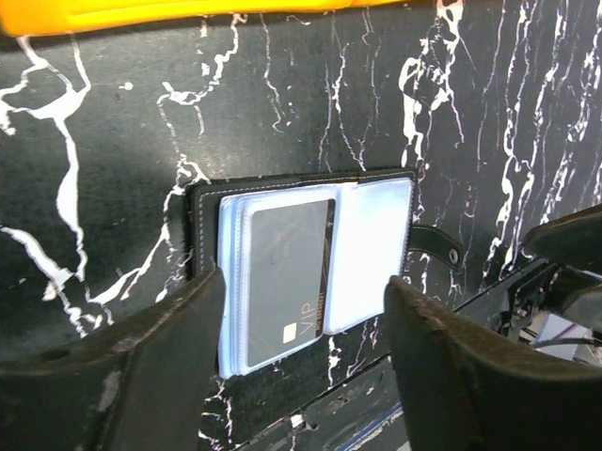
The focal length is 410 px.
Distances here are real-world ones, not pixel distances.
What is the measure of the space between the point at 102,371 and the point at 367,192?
18.9cm

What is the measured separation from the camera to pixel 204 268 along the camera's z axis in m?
0.19

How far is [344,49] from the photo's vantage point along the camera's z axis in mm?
208

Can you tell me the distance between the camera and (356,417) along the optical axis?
323 mm

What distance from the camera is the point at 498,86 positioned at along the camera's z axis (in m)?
0.31

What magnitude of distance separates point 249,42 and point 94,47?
6.3 centimetres

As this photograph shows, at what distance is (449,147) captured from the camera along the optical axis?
291 millimetres

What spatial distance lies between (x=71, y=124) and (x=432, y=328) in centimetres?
13.5

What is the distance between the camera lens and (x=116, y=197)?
0.524 feet

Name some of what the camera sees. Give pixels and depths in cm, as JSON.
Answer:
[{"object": "dark grey credit card", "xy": [287, 272], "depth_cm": 20.9}]

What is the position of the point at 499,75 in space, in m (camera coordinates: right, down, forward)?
(0.150, -0.114, 0.304)

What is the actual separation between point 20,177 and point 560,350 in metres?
0.59

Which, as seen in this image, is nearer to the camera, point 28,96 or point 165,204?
point 28,96

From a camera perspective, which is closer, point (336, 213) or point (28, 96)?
point (28, 96)

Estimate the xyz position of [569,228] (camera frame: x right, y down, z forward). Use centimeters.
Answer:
(13.5, 0.2, 20.0)

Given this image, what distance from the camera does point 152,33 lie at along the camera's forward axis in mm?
151

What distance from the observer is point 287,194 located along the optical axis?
0.20 meters

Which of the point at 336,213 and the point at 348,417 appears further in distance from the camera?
the point at 348,417
